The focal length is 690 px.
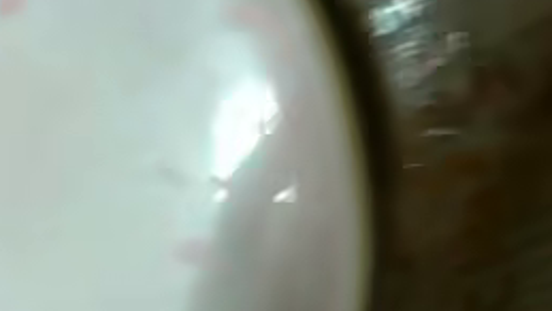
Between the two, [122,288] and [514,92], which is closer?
[514,92]

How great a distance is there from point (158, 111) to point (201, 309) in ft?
0.144

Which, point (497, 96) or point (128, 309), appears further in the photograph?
point (128, 309)

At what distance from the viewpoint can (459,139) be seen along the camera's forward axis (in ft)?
0.442

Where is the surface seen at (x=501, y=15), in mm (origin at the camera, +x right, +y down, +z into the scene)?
(40, -25, 128)

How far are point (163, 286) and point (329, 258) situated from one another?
0.130 feet

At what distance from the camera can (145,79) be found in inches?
5.47

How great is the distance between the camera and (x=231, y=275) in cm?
14.4

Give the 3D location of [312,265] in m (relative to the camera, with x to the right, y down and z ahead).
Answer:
(0.007, 0.022, 0.137)

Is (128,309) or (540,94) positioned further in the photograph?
(128,309)

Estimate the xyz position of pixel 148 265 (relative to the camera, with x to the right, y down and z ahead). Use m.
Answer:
(-0.028, 0.024, 0.151)

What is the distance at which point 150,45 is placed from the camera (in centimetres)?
13.6

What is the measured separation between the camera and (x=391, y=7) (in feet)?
0.437

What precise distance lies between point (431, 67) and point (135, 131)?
0.199 feet

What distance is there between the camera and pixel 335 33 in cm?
13.7

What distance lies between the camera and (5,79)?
14.9cm

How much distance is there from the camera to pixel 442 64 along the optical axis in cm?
13.3

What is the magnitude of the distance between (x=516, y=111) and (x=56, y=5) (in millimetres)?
92

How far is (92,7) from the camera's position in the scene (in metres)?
0.137

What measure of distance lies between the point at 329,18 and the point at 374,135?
0.97 inches
